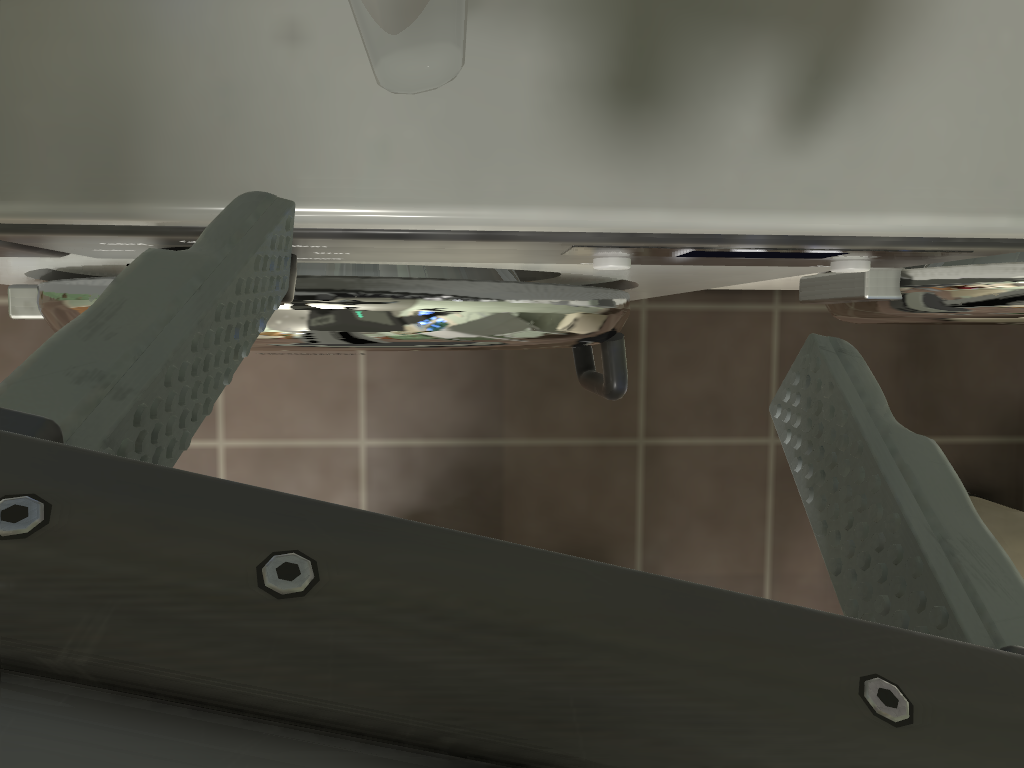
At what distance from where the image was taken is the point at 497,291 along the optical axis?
1.443 ft

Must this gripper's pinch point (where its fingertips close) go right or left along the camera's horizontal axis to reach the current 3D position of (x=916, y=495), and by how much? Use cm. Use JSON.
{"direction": "right", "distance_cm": 5.3}

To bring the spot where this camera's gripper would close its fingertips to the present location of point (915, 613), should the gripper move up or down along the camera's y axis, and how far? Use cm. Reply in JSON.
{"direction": "down", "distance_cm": 4.5}

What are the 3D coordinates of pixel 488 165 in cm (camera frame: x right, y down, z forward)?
(-0.7, -6.6, 22.7)

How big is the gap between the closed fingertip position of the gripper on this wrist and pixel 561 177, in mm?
91

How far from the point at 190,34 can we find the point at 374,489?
90.9cm

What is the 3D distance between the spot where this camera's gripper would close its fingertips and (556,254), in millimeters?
156

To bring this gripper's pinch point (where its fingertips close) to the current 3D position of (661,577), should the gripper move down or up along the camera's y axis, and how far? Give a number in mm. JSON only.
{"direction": "down", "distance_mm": 32}

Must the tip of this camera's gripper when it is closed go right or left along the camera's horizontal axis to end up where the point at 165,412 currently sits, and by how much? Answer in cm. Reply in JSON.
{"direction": "left", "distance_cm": 5.3}

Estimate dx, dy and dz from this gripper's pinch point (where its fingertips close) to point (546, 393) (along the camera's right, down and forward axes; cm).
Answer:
(4.3, 2.8, 94.0)

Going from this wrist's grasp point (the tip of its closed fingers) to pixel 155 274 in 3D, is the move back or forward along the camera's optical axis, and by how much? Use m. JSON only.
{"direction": "back", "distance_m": 0.043}

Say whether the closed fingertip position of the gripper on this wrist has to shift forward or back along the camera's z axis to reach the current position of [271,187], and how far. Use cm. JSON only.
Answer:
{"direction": "forward", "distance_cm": 7.2}

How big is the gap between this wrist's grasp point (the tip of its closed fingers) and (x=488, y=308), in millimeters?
288

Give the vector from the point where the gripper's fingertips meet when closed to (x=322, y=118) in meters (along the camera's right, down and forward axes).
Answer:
(-0.063, -0.064, 0.071)

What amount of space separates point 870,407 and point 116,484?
0.383 feet

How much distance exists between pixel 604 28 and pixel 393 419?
88.9 cm

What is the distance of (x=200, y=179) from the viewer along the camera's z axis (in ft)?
0.73

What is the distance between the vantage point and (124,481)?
6.2 cm

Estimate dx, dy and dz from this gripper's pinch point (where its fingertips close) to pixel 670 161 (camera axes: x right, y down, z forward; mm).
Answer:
(41, -53, 79)

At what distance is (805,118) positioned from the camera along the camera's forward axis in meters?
0.23
